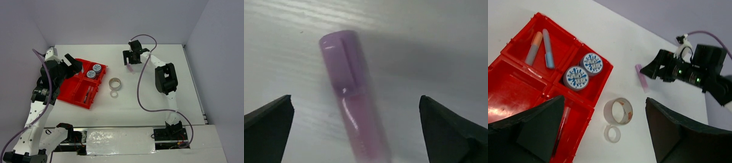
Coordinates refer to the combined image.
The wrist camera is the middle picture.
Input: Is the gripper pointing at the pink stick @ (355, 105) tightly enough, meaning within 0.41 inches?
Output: no
